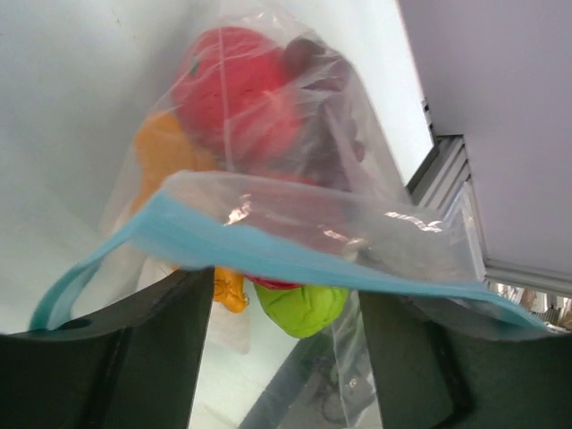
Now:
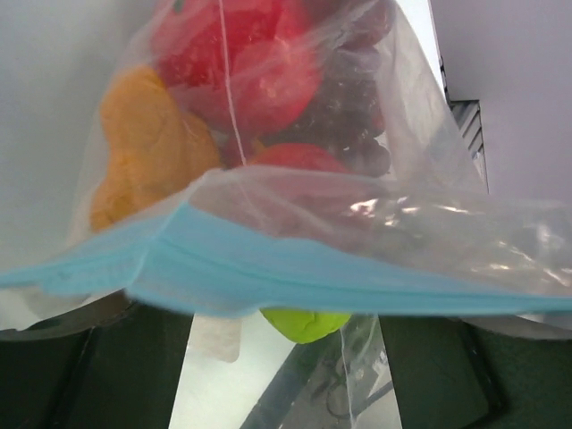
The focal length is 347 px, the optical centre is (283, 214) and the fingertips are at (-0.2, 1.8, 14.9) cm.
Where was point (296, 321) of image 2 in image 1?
[295, 312]
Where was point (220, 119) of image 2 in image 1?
[221, 149]
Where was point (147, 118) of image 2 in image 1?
[168, 149]
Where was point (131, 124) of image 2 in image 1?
[156, 153]
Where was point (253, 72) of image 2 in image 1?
[245, 116]
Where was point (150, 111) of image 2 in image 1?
[170, 144]
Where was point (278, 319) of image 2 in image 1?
[280, 313]
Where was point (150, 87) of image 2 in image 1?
[171, 126]
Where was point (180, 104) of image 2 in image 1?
[192, 138]
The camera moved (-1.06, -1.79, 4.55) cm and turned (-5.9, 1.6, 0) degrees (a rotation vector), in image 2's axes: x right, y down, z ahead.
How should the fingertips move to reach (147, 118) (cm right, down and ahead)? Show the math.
In image 1: (168, 149)
Lens distortion: small
Corrected for the turn = (168, 149) rotated by (5.9, -1.6, 0) degrees = (154, 110)
Shift in y = 110 - 118 = -8 px, too small to triangulate
Depth by eye ≈ 14.6 cm
Right of the camera = (x - centre x) * depth / focal length = (147 - 283) * 14.6 / 347 = -5.7 cm
Down from the camera = (y - centre y) * depth / focal length = (118 - 214) * 14.6 / 347 = -4.0 cm
From the fingertips = (right, down, depth) - fingertips = (-5.7, -4.0, 14.6) - (-0.2, 1.8, 14.9) = (-5.5, -5.8, -0.3) cm
Between the fingers? no
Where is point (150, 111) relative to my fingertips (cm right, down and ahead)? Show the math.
In image 1: (170, 144)
Lens distortion: small
Corrected for the turn = (170, 144) rotated by (5.9, -1.6, 0) degrees = (156, 105)
Shift in x = 156 - 150 = 6 px, too small to triangulate
Depth by eye ≈ 14.7 cm
Right of the camera = (x - centre x) * depth / focal length = (150 - 283) * 14.7 / 347 = -5.6 cm
Down from the camera = (y - centre y) * depth / focal length = (111 - 214) * 14.7 / 347 = -4.4 cm
From the fingertips = (right, down, depth) - fingertips = (-5.6, -4.4, 14.7) - (-0.2, 1.8, 14.9) = (-5.4, -6.2, -0.2) cm
Between the fingers? no
